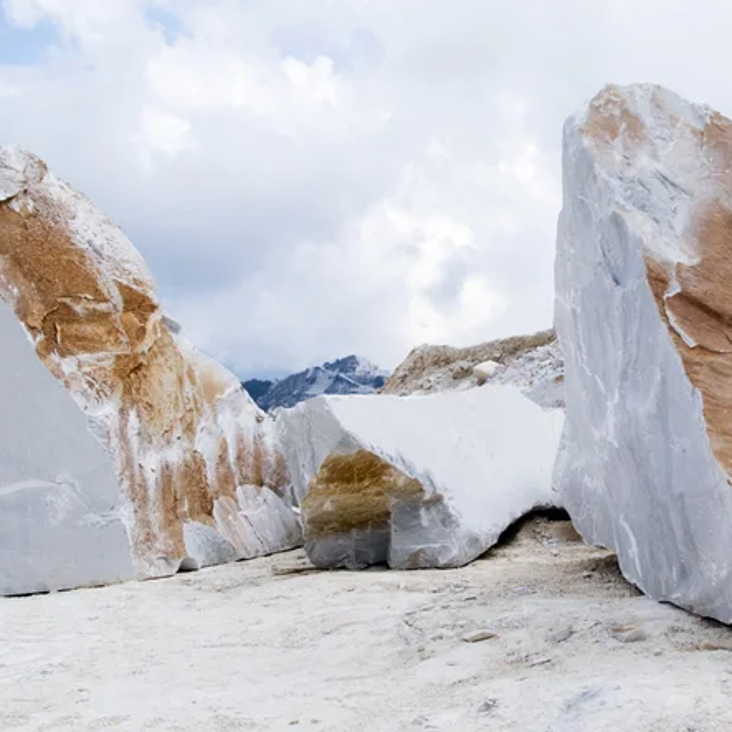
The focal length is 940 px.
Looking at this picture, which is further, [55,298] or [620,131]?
[55,298]

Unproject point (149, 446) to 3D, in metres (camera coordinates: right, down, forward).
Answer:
(-1.12, 0.42, 4.87)

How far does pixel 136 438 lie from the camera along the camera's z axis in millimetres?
4781

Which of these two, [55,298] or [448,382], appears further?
[448,382]

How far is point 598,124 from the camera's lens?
290 cm

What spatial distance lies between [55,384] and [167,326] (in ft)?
3.44

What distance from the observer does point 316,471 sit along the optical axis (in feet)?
14.5

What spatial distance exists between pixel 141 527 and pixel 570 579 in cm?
228

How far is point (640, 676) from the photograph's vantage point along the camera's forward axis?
7.01ft

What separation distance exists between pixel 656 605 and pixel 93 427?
2842 mm

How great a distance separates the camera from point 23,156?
4.87m

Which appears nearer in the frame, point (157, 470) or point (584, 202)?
point (584, 202)

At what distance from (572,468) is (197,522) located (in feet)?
7.92

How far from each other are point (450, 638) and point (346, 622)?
49 cm

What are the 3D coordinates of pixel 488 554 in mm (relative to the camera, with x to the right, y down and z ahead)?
(585, 901, 4526)

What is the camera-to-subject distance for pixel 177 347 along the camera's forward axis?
17.8 feet

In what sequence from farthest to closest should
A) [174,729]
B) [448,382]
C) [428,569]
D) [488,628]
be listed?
[448,382] → [428,569] → [488,628] → [174,729]

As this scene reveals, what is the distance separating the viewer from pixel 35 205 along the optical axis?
4773 mm

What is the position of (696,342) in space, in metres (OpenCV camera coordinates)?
(0.89, -0.06, 2.54)

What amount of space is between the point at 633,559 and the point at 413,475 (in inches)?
55.2

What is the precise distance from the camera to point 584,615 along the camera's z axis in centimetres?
270

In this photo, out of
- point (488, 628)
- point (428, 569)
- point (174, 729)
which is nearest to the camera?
point (174, 729)

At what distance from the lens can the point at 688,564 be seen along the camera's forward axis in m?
2.61
